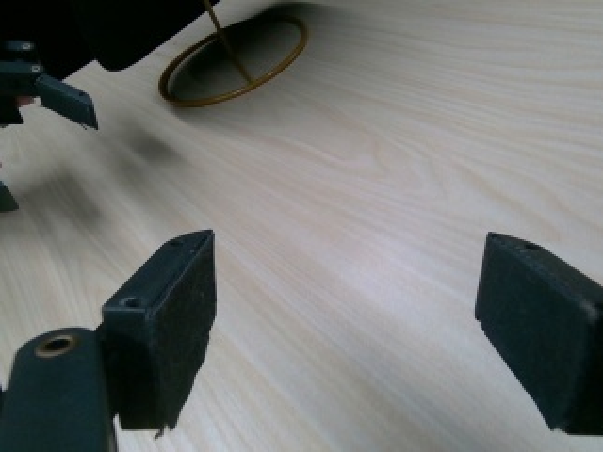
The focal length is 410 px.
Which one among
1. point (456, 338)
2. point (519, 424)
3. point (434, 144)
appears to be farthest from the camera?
point (434, 144)

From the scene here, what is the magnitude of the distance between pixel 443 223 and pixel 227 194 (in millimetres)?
141

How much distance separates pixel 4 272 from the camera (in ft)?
0.989

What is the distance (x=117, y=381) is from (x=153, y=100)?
0.387m

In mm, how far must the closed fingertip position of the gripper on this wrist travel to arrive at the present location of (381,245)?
99

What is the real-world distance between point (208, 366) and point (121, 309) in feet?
0.465

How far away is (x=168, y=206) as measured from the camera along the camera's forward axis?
286 mm

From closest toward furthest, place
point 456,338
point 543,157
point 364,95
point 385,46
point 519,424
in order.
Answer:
1. point 519,424
2. point 456,338
3. point 543,157
4. point 364,95
5. point 385,46

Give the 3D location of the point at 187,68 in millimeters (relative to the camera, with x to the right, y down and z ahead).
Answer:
(-119, -164, 427)

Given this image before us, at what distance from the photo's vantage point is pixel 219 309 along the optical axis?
21.5 centimetres

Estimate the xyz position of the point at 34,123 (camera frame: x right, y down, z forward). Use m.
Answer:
(-0.306, -0.118, 0.470)

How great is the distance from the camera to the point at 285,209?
24.5 cm

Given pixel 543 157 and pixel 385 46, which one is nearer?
pixel 543 157

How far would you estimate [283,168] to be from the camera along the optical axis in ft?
0.886

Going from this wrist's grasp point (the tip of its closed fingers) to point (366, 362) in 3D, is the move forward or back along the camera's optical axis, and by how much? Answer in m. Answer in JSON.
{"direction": "forward", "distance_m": 0.059}

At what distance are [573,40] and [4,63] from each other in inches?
14.23

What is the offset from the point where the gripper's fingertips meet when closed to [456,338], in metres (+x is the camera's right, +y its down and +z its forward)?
(0.053, 0.037, 0.053)

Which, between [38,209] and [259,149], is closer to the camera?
[259,149]

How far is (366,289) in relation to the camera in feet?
0.635

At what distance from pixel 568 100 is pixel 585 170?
0.054 m

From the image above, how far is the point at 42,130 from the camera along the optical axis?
0.450 m

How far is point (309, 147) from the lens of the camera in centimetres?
27.5

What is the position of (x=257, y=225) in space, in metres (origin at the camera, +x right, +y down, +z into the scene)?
(-0.026, -0.001, 0.245)

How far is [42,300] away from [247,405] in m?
0.174

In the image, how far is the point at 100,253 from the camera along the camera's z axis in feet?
0.911

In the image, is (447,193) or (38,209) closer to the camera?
(447,193)

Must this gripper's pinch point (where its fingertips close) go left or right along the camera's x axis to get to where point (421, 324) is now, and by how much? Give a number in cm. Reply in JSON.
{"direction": "right", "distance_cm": 4.1}
